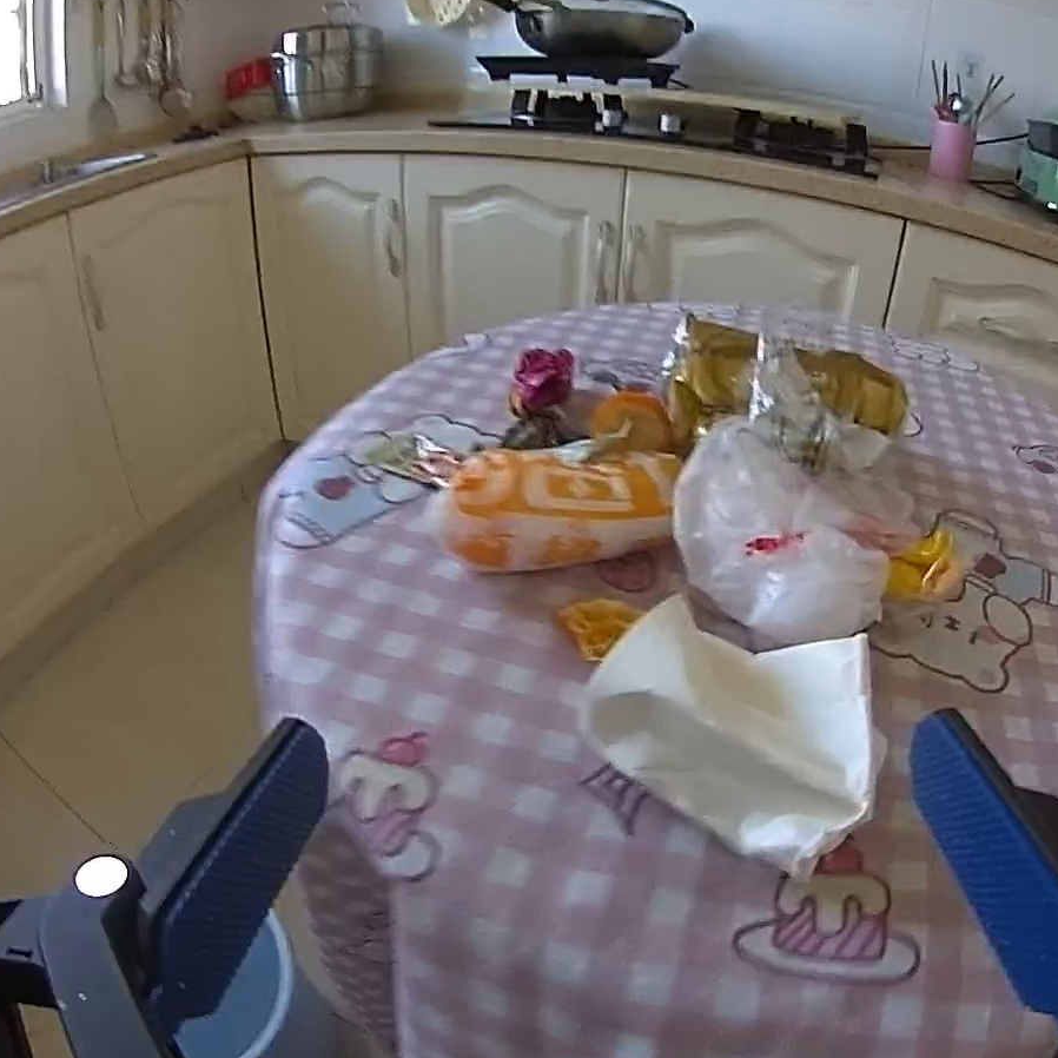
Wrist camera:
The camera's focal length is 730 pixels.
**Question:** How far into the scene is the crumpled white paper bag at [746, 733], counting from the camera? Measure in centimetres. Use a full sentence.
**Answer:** Looking through the camera, the crumpled white paper bag at [746, 733] is about 19.3 cm away.

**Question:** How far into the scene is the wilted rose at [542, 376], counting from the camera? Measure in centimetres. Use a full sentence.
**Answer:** Looking through the camera, the wilted rose at [542, 376] is about 38.5 cm away.

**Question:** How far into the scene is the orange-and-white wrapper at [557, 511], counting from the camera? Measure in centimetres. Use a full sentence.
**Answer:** Looking through the camera, the orange-and-white wrapper at [557, 511] is about 28.2 cm away.

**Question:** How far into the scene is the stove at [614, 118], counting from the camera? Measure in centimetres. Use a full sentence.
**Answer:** Looking through the camera, the stove at [614, 118] is about 105.2 cm away.

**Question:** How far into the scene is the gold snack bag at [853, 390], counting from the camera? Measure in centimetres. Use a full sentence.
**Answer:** Looking through the camera, the gold snack bag at [853, 390] is about 35.2 cm away.

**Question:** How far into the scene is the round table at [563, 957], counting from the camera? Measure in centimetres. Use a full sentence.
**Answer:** Looking through the camera, the round table at [563, 957] is about 17.5 cm away.

